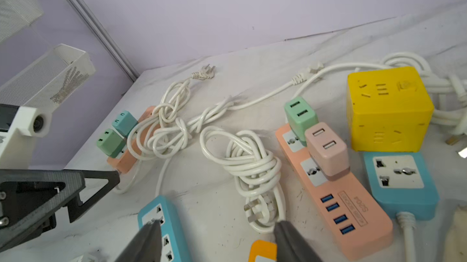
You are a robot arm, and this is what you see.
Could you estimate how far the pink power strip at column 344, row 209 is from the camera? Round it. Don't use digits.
Twenty-one centimetres
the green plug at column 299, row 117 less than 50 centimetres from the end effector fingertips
Yes
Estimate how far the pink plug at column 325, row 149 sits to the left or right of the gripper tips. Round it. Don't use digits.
Right by eleven centimetres
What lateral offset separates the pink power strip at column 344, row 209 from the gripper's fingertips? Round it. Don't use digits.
Right by thirteen centimetres
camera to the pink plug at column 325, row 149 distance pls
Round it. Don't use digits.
Twenty-one centimetres
